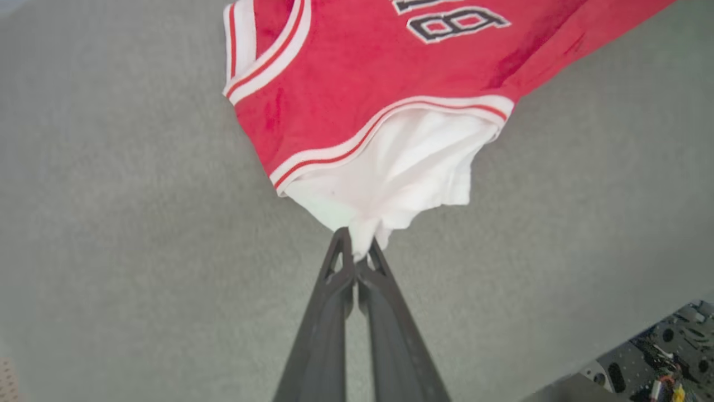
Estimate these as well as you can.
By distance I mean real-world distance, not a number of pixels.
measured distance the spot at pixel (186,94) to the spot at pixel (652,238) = 45cm
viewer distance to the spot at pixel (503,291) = 23cm
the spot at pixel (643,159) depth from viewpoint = 25cm
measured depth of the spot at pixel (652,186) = 25cm
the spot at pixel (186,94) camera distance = 23cm
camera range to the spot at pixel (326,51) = 19cm
